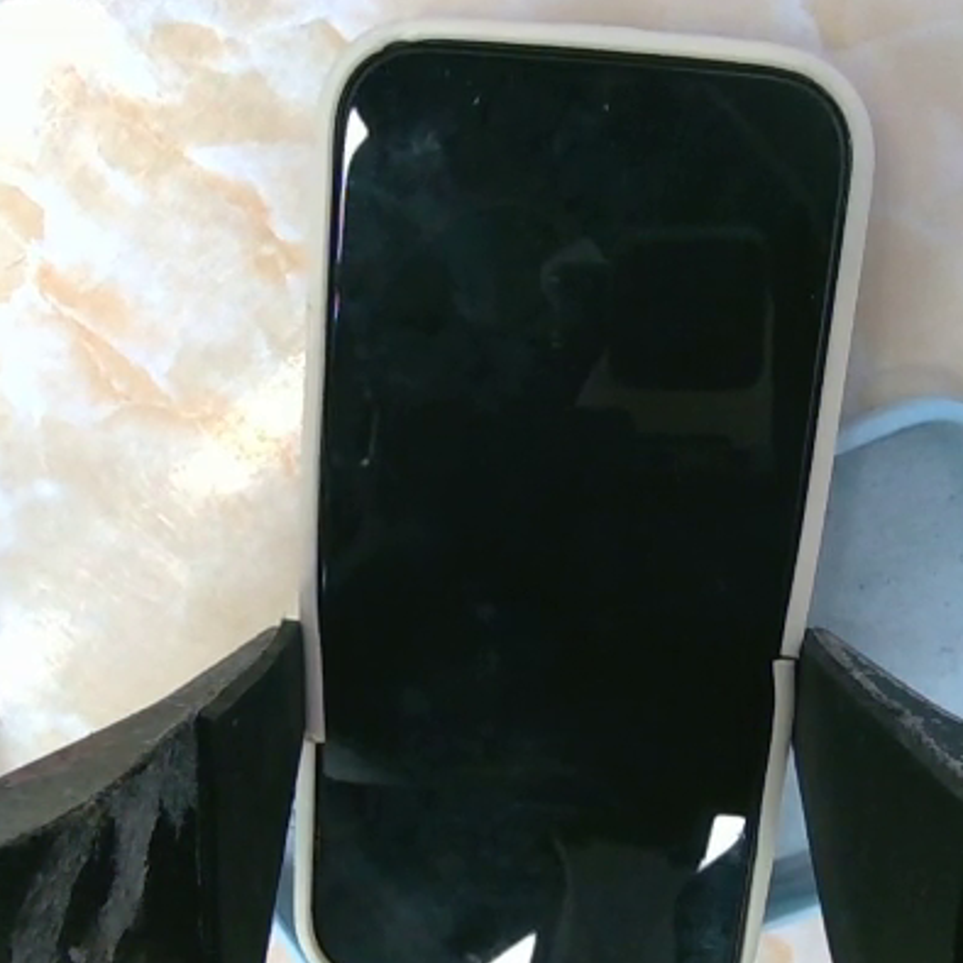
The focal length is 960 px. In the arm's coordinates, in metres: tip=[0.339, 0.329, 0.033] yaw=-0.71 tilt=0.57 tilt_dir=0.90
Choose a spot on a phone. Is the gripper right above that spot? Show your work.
Phone: at (587, 294)
Going straight down, the gripper lands at: (554, 651)
Error right in the image ~ 0.004 m
Error up in the image ~ 0.054 m
Image right, in the arm's axes = (cos(yaw), sin(yaw)) = (cos(-0.71), sin(-0.71)) = (0.758, -0.652)
Image up, in the arm's axes = (-sin(yaw), cos(yaw)) = (0.652, 0.758)
Move = error right * image right + error up * image up = 0.004 * (0.758, -0.652) + 0.054 * (0.652, 0.758) = (0.038, 0.038) m
Target = tip + move = (0.339, 0.329) + (0.038, 0.038) = (0.377, 0.367) m
Length of the move = sqrt(0.038**2 + 0.038**2) = 0.054 m
Lined up (within 0.02 m)? 0.054 >= 0.02, so no
